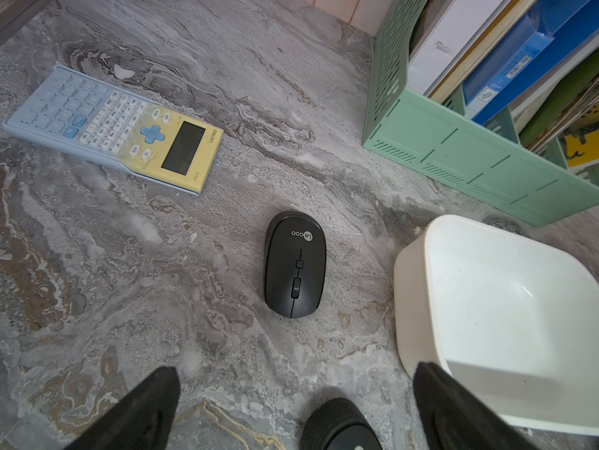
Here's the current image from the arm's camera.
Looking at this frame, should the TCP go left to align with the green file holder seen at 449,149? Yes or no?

No.

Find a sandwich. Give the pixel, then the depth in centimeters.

The camera can't see the sandwich from here.

